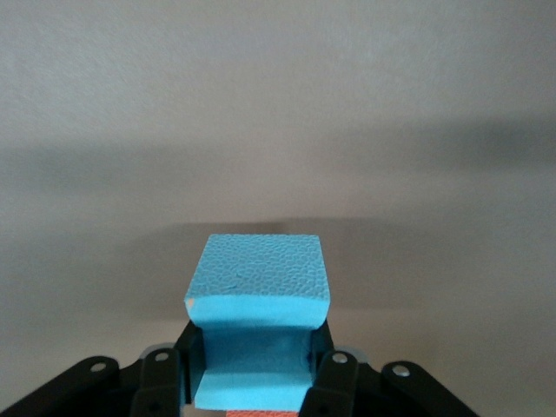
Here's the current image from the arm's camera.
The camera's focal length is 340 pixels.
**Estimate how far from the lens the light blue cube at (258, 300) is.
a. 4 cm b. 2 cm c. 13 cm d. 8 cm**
c. 13 cm

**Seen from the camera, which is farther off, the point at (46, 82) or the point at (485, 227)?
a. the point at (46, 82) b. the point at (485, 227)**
b. the point at (485, 227)

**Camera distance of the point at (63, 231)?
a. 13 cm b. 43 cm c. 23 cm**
c. 23 cm

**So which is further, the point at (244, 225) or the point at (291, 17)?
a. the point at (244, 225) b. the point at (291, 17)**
a. the point at (244, 225)

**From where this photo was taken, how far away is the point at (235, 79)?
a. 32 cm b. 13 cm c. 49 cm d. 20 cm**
d. 20 cm

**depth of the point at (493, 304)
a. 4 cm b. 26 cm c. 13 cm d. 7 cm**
b. 26 cm

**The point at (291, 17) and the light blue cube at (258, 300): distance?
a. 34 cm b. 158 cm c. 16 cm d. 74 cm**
c. 16 cm

